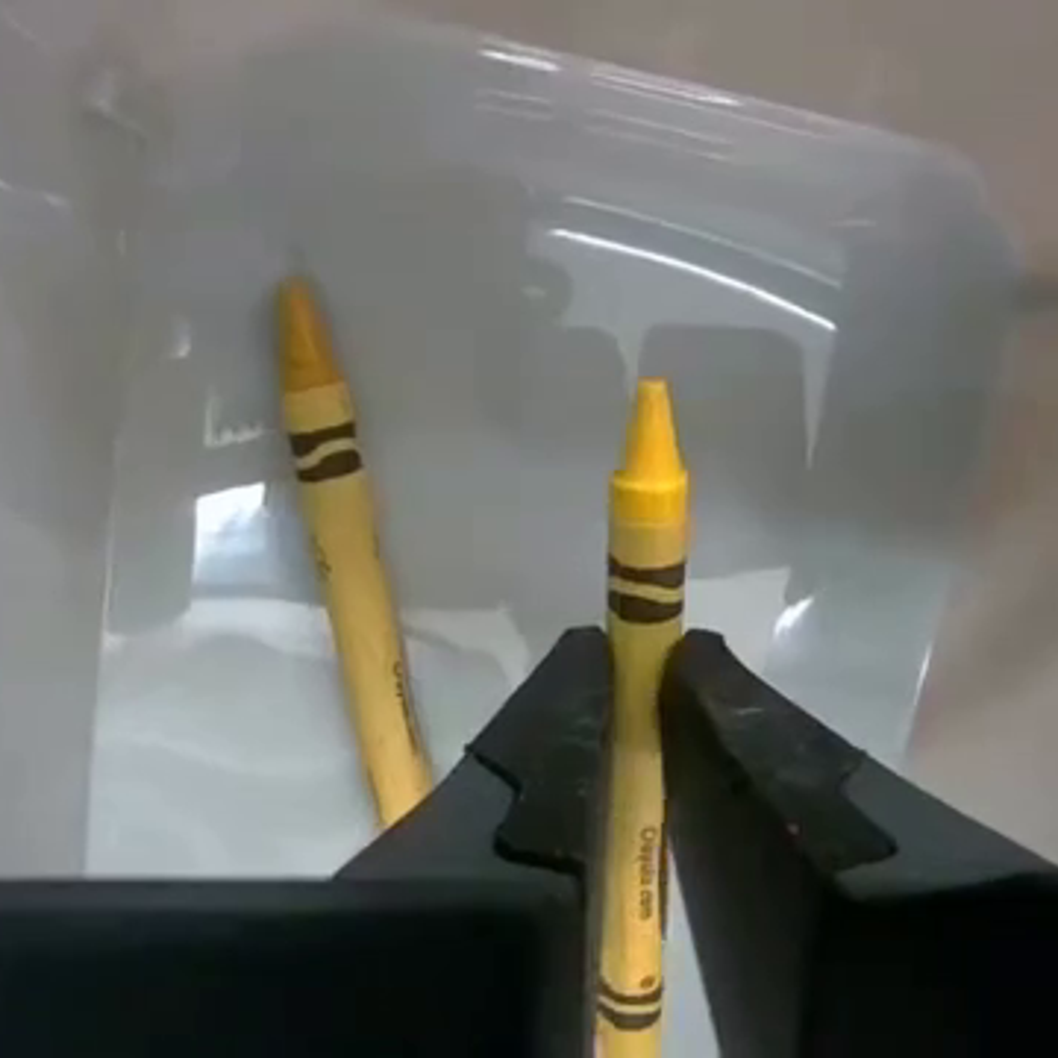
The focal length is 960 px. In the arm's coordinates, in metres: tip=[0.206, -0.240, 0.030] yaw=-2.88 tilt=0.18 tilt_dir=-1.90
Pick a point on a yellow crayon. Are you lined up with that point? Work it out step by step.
Yellow crayon: at (636, 662)
Spot straight below the gripper: (617, 613)
Error right in the picture ≈ -0.004 m
Error up in the picture ≈ 0.007 m (as if seen from straight overhead; perspective puts the point's pixel below the landing spot)
Picture right, in the arm's axes = (cos(yaw), sin(yaw)) = (cos(-2.88), sin(-2.88)) = (-0.966, -0.259)
Picture up, in the arm's axes = (-sin(yaw), cos(yaw)) = (0.259, -0.966)
Move = error right × picture right + error up × picture up = -0.004 × (-0.966, -0.259) + 0.007 × (0.259, -0.966) = (0.006, -0.006) m
Goal = tip + move = (0.206, -0.240) + (0.006, -0.006) = (0.212, -0.246) m
Length of the move = √(0.006² + (-0.006)²) = 0.008 m
Lined up (within 0.02 m)? 0.008 < 0.02, so yes
